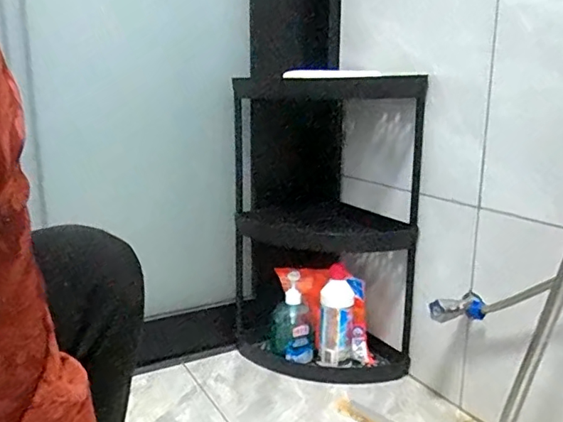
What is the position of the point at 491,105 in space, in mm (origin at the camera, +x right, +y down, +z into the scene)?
(319, -161, 806)

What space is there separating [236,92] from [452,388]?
0.662m

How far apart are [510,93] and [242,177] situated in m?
0.493

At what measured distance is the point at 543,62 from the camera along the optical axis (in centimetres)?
73.3

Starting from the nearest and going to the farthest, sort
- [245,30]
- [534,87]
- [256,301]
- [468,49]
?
[534,87]
[468,49]
[245,30]
[256,301]

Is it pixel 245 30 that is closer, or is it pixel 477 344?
pixel 477 344

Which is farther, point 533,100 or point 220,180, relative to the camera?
point 220,180

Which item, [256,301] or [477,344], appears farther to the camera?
[256,301]

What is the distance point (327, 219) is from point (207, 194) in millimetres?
255

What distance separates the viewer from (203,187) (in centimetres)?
105.1

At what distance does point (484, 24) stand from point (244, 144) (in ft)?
1.510

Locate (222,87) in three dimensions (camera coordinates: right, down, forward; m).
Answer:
(-0.114, -0.237, 1.002)

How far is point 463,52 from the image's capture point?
0.852m

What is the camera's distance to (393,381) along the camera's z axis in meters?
1.011

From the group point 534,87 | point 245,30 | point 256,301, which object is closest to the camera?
point 534,87

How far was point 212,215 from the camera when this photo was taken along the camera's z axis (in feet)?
3.465

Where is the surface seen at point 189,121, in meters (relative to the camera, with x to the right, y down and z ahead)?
(-0.183, -0.177, 1.034)

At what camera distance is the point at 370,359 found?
1.069 m

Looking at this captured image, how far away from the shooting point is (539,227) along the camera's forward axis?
744mm

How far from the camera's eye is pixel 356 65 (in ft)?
3.525

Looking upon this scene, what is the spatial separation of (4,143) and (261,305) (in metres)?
0.907

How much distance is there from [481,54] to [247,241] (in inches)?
21.40

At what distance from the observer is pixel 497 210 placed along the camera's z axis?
2.645 feet
